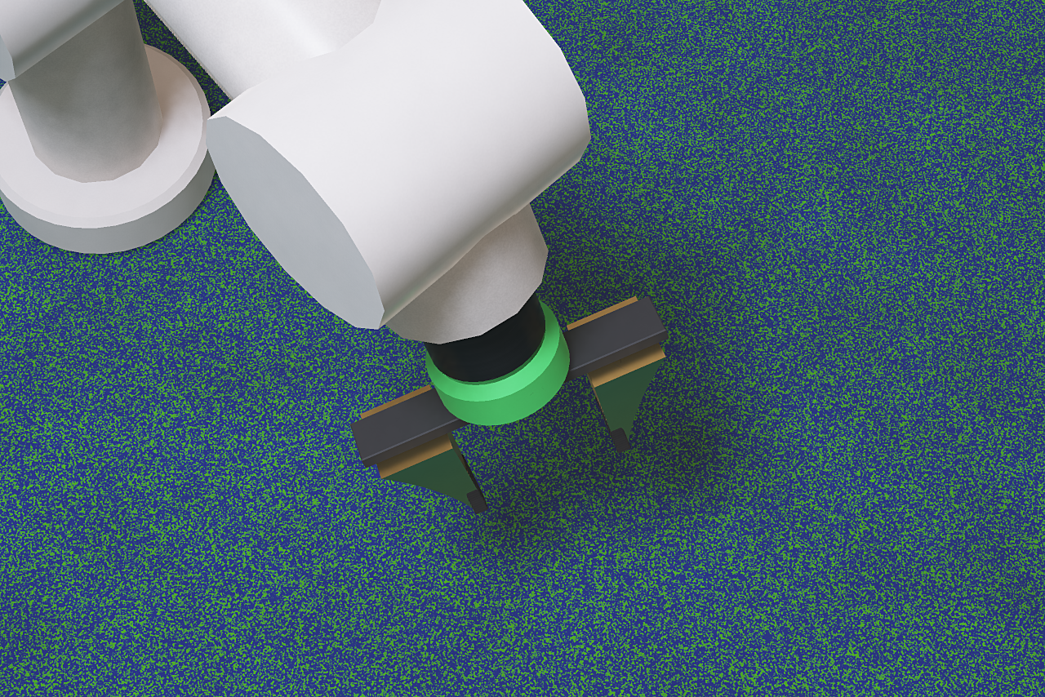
In this image, the depth of pixel (x=418, y=259) is roughly 63.0 cm.
The picture puts pixel (x=771, y=693) at a depth of 91.0 cm.
distance from pixel (x=685, y=475) to pixel (x=771, y=693) is roughly 11.9 cm
